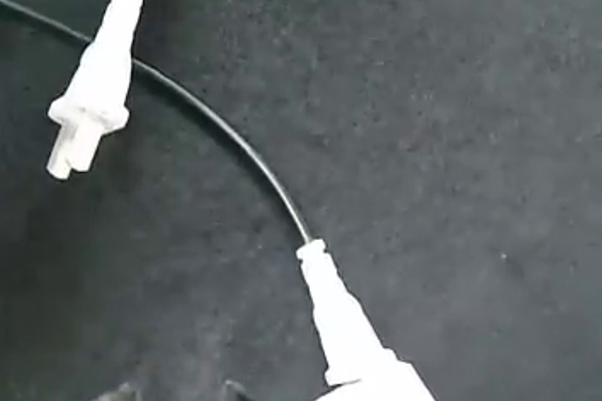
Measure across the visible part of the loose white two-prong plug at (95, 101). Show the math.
Real span ~ 4.5 cm
Opposite edges: (54, 175), (137, 26)
Apparent span = sqrt((137 - 54)**2 + (175 - 26)**2) = 171 px
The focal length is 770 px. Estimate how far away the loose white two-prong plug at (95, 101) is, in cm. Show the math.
Distance from the camera = focal length * real span / apparent span = 770 * 4.5 / 171 = 20.3 cm
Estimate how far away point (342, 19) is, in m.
0.221
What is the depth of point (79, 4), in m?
0.212
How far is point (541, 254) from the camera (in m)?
0.223
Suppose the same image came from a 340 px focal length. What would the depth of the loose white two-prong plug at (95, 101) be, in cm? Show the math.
Distance from the camera = focal length * real span / apparent span = 340 * 4.5 / 171 = 8.9 cm
